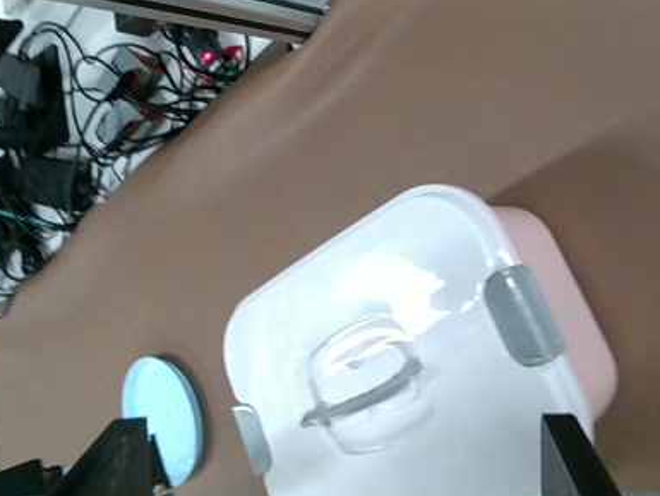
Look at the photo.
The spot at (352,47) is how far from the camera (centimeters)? About 69.8 cm
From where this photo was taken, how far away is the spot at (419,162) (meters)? About 0.664 m
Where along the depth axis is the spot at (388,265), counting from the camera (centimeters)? About 51.0 cm
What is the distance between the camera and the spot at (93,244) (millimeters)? About 1124 mm
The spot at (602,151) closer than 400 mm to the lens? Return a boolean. False
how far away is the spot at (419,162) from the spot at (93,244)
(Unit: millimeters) About 666 mm
